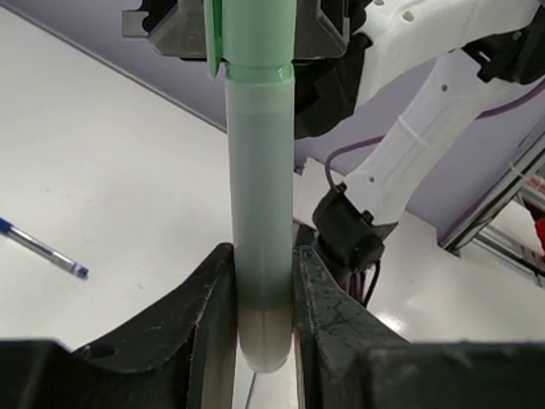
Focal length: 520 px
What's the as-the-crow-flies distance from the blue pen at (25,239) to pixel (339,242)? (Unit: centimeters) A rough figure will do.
They're about 32 centimetres apart.

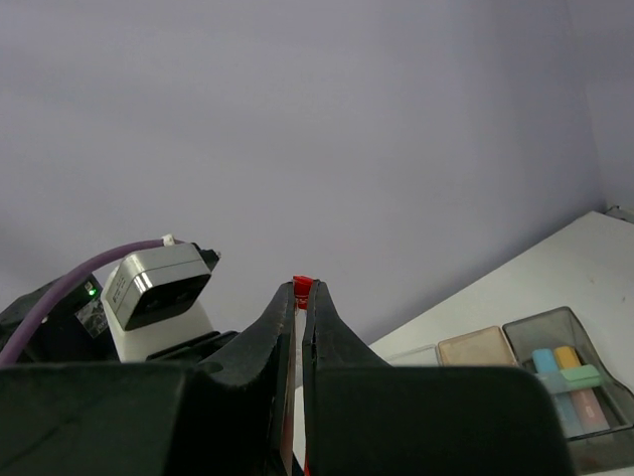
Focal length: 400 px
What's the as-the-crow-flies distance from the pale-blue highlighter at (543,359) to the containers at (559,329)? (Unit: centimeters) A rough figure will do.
They're about 4 centimetres apart.

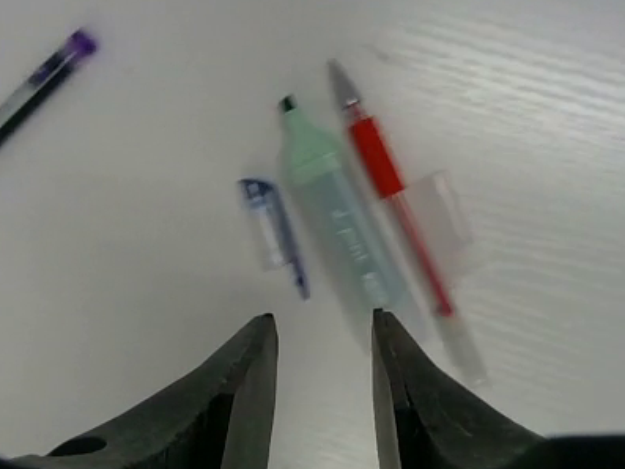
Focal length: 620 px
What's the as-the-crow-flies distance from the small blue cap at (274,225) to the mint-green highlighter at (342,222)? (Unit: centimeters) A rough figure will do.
They're about 3 centimetres apart.

